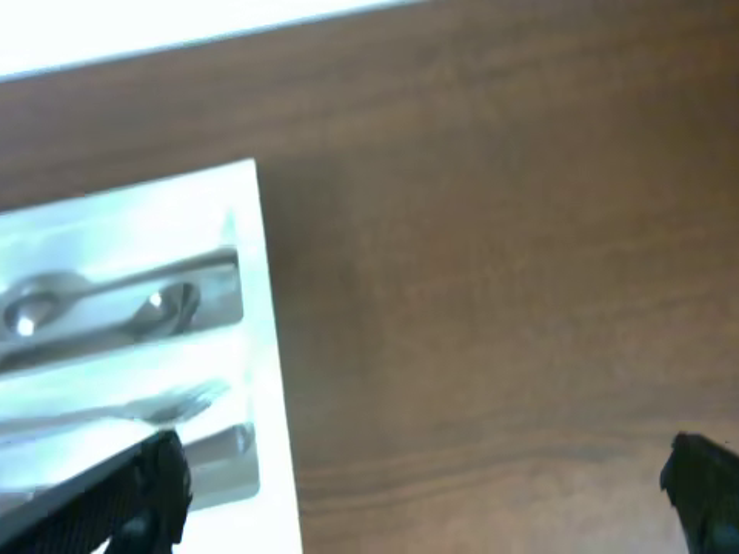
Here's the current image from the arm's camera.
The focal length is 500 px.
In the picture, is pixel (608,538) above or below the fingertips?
below
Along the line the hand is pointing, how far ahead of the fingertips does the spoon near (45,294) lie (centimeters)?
25.1
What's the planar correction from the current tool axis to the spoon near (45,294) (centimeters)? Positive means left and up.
[+28.1, -9.3]
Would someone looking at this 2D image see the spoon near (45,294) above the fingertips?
yes
